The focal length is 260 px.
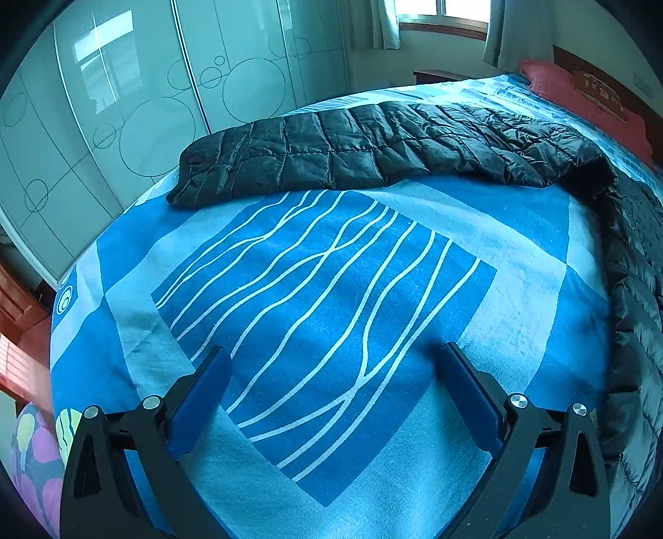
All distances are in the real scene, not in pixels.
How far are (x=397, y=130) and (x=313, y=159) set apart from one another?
9.0 centimetres

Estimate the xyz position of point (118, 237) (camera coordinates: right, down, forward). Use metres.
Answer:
(-0.221, -0.042, 0.189)

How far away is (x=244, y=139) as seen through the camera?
0.752 ft

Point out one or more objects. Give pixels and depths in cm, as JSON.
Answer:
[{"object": "bed", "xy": [332, 311], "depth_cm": 11.8}, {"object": "black padded jacket", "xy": [373, 149], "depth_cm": 19.4}]

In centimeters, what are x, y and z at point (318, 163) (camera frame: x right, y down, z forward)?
(-1.2, -9.2, 18.8)

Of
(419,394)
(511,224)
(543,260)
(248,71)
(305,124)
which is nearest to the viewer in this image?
(419,394)

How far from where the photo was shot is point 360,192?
169 mm

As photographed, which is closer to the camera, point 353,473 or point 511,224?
point 353,473

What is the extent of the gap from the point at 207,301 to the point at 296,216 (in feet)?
0.258

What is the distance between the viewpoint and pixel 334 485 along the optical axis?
7.2cm

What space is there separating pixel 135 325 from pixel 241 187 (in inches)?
5.19

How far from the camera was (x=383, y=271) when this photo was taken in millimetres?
128

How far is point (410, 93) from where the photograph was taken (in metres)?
0.361

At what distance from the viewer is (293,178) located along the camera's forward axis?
0.180 metres

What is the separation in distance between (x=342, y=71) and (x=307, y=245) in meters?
2.290

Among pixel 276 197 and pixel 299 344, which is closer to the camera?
pixel 299 344

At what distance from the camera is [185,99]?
1017 millimetres

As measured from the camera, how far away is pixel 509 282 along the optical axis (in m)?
0.114
